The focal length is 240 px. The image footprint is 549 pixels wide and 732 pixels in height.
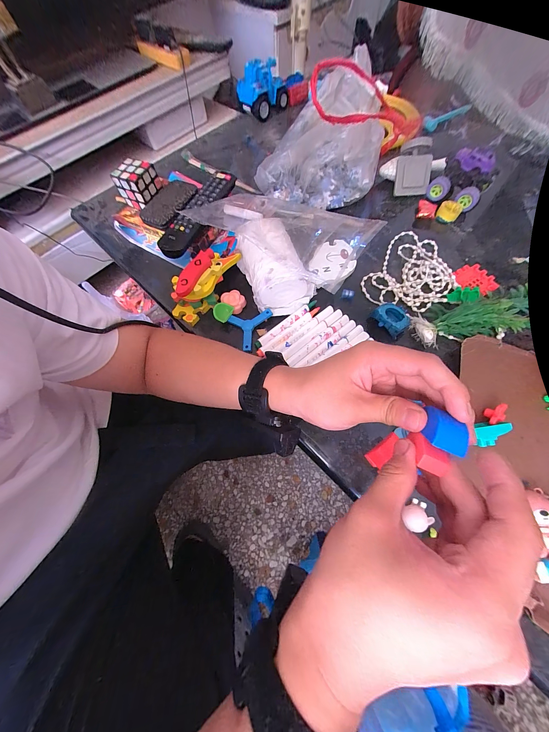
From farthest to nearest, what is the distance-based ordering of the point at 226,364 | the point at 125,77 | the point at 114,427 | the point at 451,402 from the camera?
the point at 125,77 → the point at 114,427 → the point at 226,364 → the point at 451,402

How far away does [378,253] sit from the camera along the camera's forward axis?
1.259ft

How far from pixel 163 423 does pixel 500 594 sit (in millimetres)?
372

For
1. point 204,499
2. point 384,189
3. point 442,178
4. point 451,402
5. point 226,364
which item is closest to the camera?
point 451,402

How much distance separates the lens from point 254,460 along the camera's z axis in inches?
26.05

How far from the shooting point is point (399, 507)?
14.0cm

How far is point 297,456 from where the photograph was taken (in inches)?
25.94

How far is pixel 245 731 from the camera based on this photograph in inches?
4.37

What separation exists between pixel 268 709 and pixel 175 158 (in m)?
0.768

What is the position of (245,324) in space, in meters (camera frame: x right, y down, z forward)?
(-0.042, -0.060, 0.346)

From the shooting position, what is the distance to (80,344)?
22.4cm

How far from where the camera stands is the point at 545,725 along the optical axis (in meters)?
0.446

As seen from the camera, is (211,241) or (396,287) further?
(211,241)

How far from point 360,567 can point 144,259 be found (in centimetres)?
50.2

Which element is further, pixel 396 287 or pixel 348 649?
pixel 396 287

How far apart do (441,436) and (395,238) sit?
36.3cm

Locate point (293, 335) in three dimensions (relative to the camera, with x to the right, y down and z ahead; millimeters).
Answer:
(27, -43, 333)

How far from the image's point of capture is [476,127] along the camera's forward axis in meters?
0.489

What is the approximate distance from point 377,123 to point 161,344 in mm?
447

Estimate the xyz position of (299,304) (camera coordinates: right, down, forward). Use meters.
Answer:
(0.037, -0.091, 0.351)

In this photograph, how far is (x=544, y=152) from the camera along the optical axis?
1.516ft

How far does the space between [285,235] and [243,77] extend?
0.635m

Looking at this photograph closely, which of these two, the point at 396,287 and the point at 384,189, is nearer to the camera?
the point at 396,287
